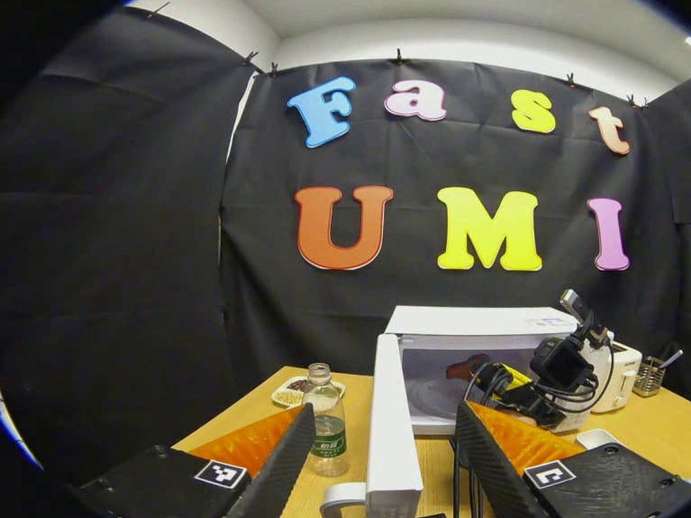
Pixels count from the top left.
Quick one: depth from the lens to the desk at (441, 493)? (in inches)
9.8 inches

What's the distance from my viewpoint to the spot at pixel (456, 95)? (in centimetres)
84.5 centimetres

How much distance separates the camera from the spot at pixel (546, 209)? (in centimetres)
73.8 centimetres

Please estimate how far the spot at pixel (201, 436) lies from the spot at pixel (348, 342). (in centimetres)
51.7 centimetres

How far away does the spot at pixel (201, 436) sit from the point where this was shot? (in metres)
0.370 metres

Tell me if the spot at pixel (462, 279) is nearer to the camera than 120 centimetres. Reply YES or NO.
YES

